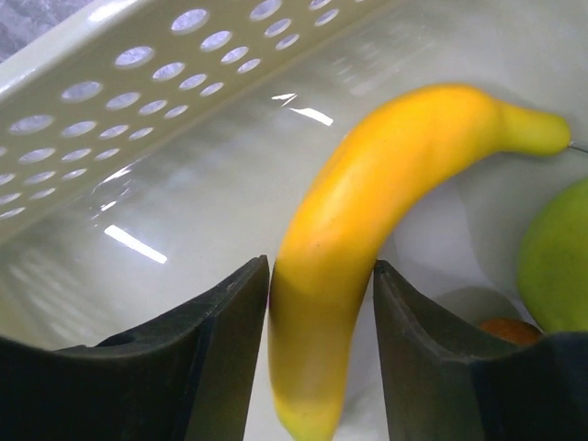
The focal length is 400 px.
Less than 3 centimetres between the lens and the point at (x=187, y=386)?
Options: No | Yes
No
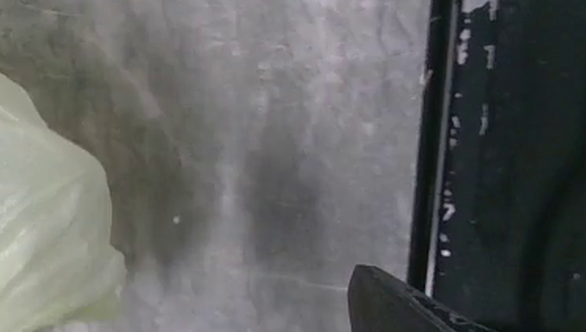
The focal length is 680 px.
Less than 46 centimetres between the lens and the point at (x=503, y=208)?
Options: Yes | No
Yes
